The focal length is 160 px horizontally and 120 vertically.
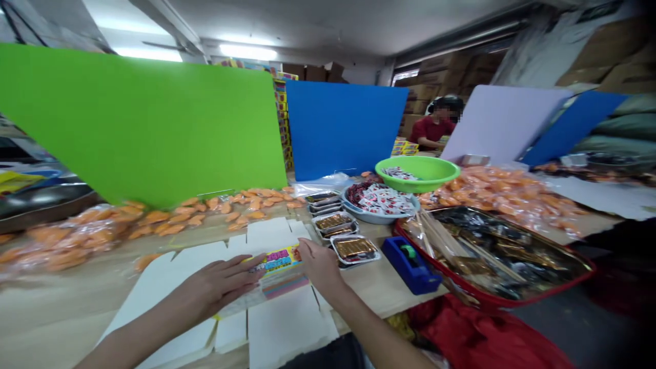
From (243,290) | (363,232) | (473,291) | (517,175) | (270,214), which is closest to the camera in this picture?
(243,290)

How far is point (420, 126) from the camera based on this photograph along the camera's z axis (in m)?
1.692

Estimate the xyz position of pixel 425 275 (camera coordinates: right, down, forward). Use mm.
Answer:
(231, 268, 354)

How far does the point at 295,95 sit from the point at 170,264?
0.838 meters

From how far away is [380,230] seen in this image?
569 millimetres

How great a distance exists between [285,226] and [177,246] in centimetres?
31.8

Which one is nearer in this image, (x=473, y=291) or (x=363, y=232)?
(x=473, y=291)

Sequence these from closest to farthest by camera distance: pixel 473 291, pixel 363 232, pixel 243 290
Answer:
pixel 243 290 → pixel 473 291 → pixel 363 232

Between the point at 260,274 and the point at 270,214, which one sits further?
the point at 270,214

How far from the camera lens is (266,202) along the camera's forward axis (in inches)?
27.24

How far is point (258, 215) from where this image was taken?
0.621 meters

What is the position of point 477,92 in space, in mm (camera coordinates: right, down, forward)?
(732, -567, 744)

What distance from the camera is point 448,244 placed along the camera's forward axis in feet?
1.560

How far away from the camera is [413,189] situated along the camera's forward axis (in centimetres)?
65.6

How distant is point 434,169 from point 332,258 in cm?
78.0

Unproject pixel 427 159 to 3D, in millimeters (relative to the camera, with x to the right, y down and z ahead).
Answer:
(524, -159, 788)

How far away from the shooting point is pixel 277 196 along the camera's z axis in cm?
74.1

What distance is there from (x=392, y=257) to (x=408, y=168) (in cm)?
58.6

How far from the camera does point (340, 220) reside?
518mm

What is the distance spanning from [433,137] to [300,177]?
191.3 centimetres

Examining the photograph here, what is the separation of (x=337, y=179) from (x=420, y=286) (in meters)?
0.697

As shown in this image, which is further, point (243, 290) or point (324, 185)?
point (324, 185)

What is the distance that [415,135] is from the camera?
1.884 m
